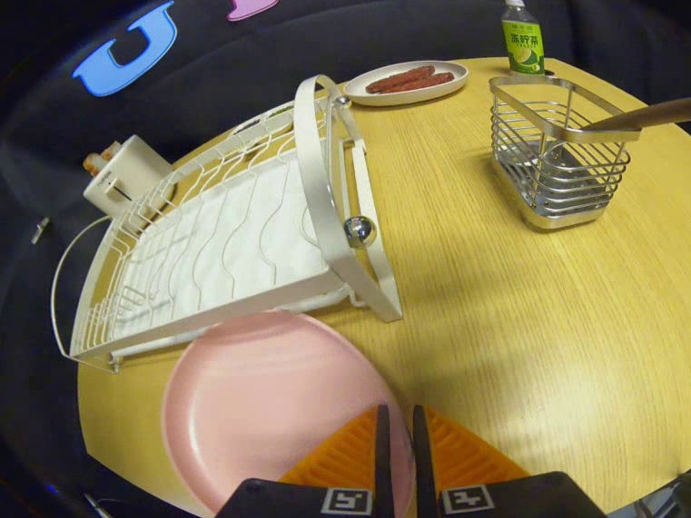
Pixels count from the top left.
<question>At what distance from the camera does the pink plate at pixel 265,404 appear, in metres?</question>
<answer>~0.18 metres</answer>
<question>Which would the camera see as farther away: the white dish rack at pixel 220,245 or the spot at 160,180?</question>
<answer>The spot at 160,180</answer>
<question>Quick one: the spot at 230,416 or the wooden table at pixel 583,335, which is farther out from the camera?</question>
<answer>The spot at 230,416</answer>
